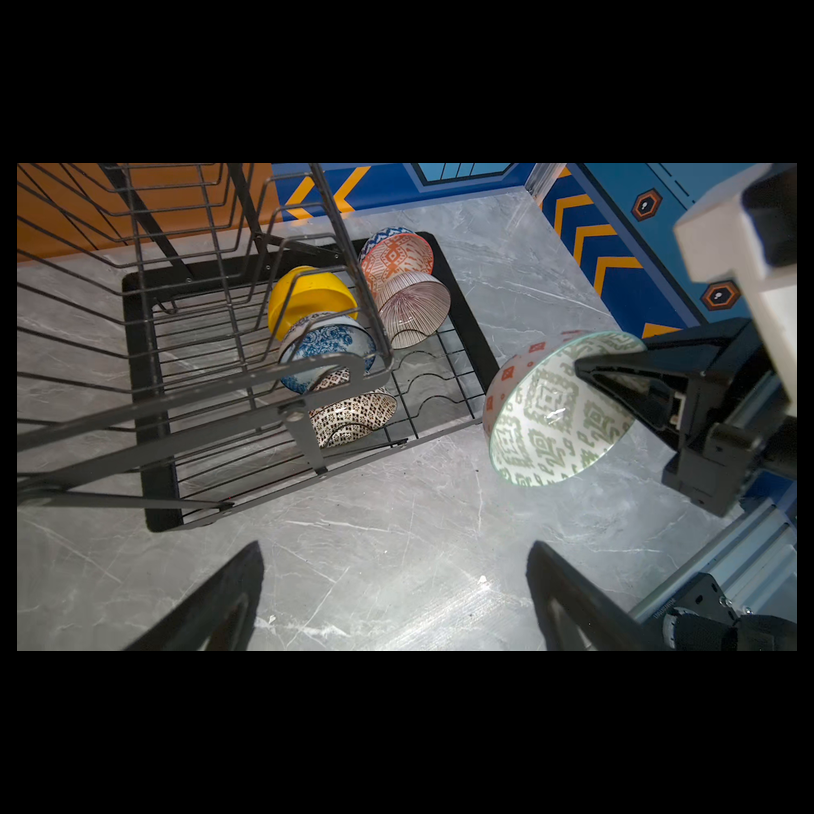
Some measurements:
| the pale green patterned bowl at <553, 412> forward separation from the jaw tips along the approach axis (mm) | 143 |
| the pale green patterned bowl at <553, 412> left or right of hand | right |
